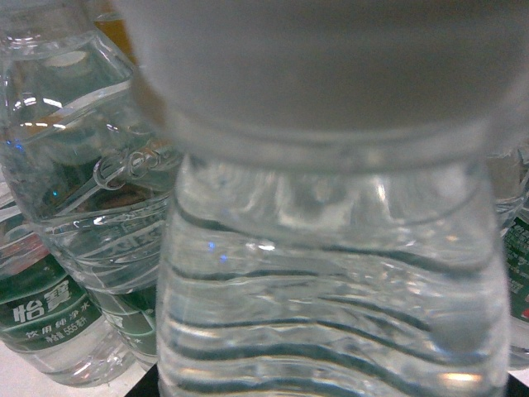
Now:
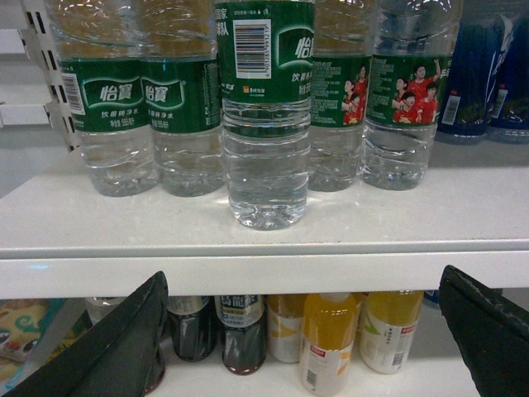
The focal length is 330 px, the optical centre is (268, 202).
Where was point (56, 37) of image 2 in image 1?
out of view
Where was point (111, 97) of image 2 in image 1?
[35, 313]
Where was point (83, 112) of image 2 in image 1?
out of view
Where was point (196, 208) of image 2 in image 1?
out of view
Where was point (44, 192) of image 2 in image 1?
out of view
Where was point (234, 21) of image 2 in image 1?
out of view
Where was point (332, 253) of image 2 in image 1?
out of view
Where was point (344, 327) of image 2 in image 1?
out of view
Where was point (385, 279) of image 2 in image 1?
out of view
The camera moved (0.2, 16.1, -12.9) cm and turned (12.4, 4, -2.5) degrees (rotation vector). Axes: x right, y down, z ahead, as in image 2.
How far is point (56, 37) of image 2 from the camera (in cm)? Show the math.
Same point in image 1: out of view, so can't triangulate
Depth by eye ≈ 24.1 cm
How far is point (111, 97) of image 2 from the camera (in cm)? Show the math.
Same point in image 1: (35, 313)
Lens distortion: small
Without the rotation = (35, 313) rotated by (-12.4, -4, 2.5) degrees = (-36, 397)
Parallax in y = 397 − 97 = 300 px
Pixels from centre = 397 − 202 = 195 px
Depth = (focal length × move down − pixels from centre × move ahead) / parallax = (330 × 16.1 − 195 × (-12.9)) / 300 = (5313 − (-2515.5)) / 300 = 7828.5 / 300 = 26.1 cm
